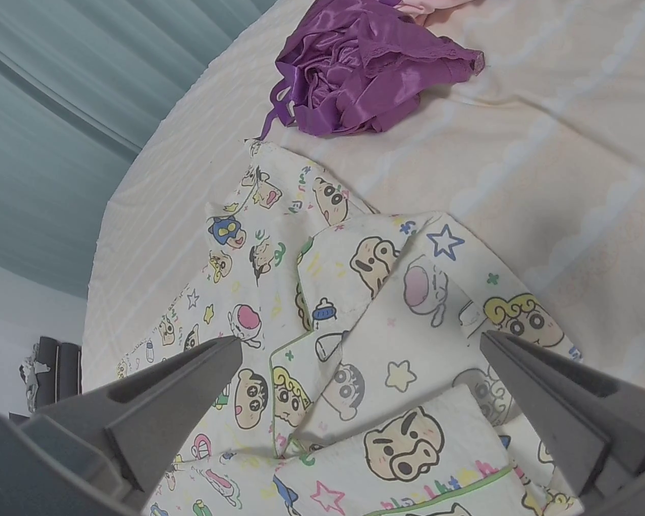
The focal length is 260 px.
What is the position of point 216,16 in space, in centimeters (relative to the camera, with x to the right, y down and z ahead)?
(-56.9, -113.7, 91.9)

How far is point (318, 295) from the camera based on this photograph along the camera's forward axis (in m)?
0.213

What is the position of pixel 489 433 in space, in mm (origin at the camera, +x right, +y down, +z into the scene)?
(79, 92, 107)

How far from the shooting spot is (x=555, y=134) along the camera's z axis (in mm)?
134

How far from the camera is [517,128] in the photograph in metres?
0.154

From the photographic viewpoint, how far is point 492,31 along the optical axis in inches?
7.10

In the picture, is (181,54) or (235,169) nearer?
(235,169)

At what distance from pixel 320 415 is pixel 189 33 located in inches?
61.21

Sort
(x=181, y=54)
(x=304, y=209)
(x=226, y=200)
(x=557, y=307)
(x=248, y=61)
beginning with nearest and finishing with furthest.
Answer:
(x=557, y=307) → (x=304, y=209) → (x=226, y=200) → (x=248, y=61) → (x=181, y=54)

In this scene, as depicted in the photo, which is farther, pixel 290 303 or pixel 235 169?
pixel 235 169

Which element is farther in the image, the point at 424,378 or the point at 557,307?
the point at 424,378

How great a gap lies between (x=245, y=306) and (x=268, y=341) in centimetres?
5.8

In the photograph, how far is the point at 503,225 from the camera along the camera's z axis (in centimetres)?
15.4

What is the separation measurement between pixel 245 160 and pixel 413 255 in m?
0.302

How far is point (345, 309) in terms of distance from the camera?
0.204 metres

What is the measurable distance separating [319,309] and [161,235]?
44.9cm

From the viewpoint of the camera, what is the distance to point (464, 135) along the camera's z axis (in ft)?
0.601

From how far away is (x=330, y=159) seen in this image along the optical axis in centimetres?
26.3

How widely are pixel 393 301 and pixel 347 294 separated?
3.6 centimetres

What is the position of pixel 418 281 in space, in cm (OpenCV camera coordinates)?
(6.8, 1.8, 18.2)

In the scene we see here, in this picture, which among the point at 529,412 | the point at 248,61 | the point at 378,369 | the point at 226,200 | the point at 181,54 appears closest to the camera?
the point at 529,412

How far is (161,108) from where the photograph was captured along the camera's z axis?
1172 mm

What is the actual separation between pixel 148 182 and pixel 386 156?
0.803 m
